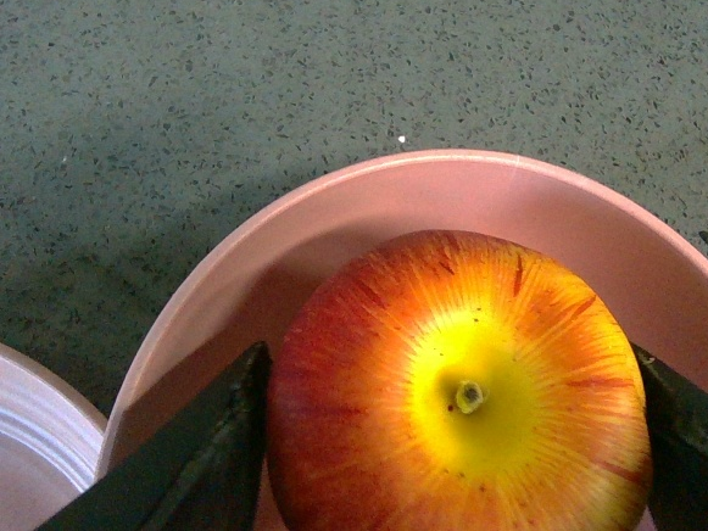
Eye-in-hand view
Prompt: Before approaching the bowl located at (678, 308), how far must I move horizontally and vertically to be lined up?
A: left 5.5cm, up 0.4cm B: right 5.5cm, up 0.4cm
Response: B

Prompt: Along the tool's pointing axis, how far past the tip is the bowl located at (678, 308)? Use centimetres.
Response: 0.8cm

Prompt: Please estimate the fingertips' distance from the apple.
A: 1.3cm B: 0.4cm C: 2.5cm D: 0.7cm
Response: C

